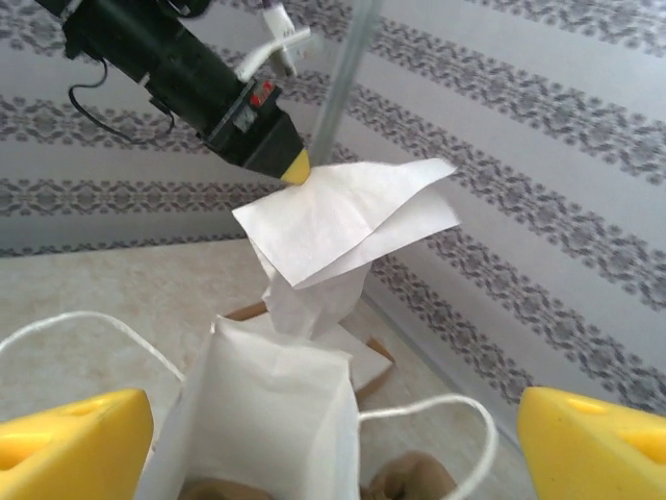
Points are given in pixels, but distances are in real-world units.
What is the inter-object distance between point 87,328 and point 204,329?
16.4 centimetres

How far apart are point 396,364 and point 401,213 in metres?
0.446

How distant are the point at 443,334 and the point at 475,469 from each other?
244mm

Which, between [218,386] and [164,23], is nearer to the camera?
[164,23]

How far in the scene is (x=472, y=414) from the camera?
2.297ft

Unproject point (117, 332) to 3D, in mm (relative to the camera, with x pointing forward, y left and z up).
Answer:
(597, 317, -115)

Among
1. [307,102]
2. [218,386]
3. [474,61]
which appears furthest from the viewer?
[307,102]

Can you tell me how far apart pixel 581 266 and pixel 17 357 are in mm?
780

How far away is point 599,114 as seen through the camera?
0.563 meters

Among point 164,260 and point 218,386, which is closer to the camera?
point 218,386

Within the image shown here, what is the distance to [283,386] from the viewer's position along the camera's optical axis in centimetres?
34.8

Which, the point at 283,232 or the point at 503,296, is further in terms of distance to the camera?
the point at 503,296

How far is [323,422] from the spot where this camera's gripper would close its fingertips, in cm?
29.1

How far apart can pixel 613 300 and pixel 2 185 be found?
94.1 cm

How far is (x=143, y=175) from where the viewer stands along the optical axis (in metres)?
0.772

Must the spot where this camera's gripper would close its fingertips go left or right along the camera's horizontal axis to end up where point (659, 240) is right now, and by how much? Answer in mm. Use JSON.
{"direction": "right", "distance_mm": 424}

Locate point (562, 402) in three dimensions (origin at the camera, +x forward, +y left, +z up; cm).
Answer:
(8.0, -4.5, -2.9)

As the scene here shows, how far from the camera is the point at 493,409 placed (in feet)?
2.362

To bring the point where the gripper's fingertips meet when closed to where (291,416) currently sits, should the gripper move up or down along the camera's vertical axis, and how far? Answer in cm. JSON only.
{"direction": "down", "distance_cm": 10.8}

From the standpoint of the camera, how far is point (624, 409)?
0.078 meters

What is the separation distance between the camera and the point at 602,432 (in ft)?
0.225

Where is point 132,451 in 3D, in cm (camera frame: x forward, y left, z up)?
(8.7, 4.3, -4.2)

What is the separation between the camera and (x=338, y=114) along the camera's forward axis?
3.067ft

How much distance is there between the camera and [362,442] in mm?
581

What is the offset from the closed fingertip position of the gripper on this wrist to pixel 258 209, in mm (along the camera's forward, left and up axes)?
(274, 68, 75)

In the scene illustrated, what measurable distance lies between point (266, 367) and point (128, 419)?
26.1 centimetres

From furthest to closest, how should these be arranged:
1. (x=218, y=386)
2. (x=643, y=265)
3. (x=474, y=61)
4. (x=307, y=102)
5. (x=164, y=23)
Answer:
(x=307, y=102)
(x=474, y=61)
(x=643, y=265)
(x=218, y=386)
(x=164, y=23)
